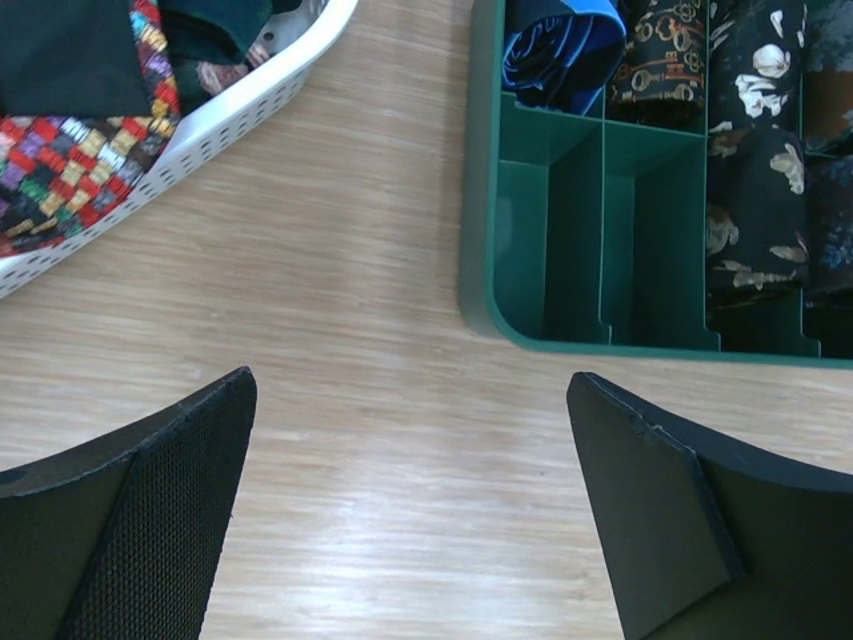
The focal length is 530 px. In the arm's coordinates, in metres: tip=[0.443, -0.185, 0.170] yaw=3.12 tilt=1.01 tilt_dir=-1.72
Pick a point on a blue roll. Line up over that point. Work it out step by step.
Blue roll: pixel (559, 47)
Where the gripper would land: (364, 387)
Error right in the image ≈ 0.096 m
Error up in the image ≈ 0.182 m
Image right, in the arm's axes = (cos(yaw), sin(yaw)) = (cos(3.12), sin(3.12)) = (-1.000, 0.022)
Image up, in the arm's axes = (-sin(yaw), cos(yaw)) = (-0.022, -1.000)
Move = error right × image right + error up × image up = 0.096 × (-1.000, 0.022) + 0.182 × (-0.022, -1.000) = (-0.100, -0.180) m
Target = tip + move = (0.443, -0.185) + (-0.100, -0.180) = (0.343, -0.365) m
Length of the move = √((-0.100)² + (-0.180)²) = 0.206 m
Lined up before moving (within 0.02 m)? 0.206 ≥ 0.02, so no
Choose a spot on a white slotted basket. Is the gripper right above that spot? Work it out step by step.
White slotted basket: pixel (227, 114)
Where the gripper would land: (364, 387)
Error right in the image ≈ -0.064 m
Error up in the image ≈ 0.108 m
Image right, in the arm's axes = (cos(yaw), sin(yaw)) = (cos(3.12), sin(3.12)) = (-1.000, 0.022)
Image up, in the arm's axes = (-sin(yaw), cos(yaw)) = (-0.022, -1.000)
Move = error right × image right + error up × image up = -0.064 × (-1.000, 0.022) + 0.108 × (-0.022, -1.000) = (0.062, -0.109) m
Target = tip + move = (0.443, -0.185) + (0.062, -0.109) = (0.505, -0.294) m
Length of the move = √(0.062² + (-0.109)²) = 0.125 m
Lined up (within 0.02 m)? 0.125 ≥ 0.02, so no
